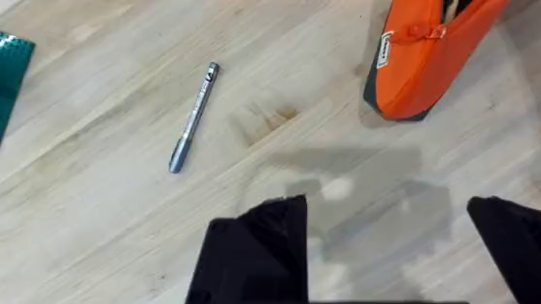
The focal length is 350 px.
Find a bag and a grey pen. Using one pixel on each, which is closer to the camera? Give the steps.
Bag: pixel (434, 30), depth ≈ 32.6 cm
Grey pen: pixel (182, 147), depth ≈ 43.0 cm
Depths: 32.6 < 43.0
Closer to the camera: bag
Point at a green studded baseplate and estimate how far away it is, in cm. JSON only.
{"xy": [16, 48], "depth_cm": 44.6}
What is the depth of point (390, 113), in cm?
38.1
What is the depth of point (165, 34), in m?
0.438
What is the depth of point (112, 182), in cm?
44.1
